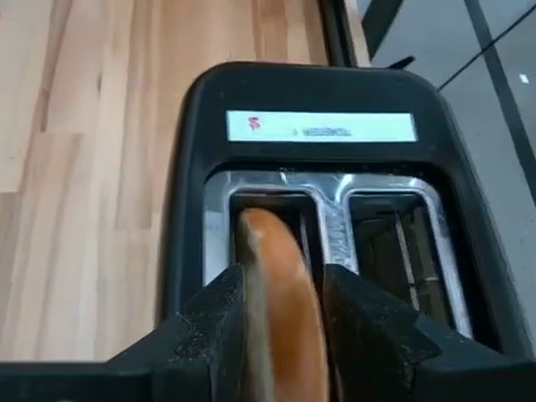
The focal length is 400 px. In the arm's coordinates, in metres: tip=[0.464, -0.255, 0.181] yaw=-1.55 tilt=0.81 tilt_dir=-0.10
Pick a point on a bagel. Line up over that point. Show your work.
Bagel: pixel (282, 309)
Spot straight below the gripper: (285, 282)
Gap right in the image ~ 0.000 m
Gap up in the image ~ -0.008 m
Image right, in the arm's axes = (cos(yaw), sin(yaw)) = (cos(-1.55), sin(-1.55)) = (0.021, -1.000)
Image up, in the arm's axes = (-sin(yaw), cos(yaw)) = (1.000, 0.021)
Move = gap right * image right + gap up * image up = 0.000 * (0.021, -1.000) + (-0.008) * (1.000, 0.021) = (-0.008, 0.000) m
New position = tip + move = (0.464, -0.255) + (-0.008, 0.000) = (0.456, -0.255) m
Length of the move = sqrt((-0.008)**2 + 0.000**2) = 0.008 m
Lined up already (within 0.02 m)? 0.008 < 0.02, so yes
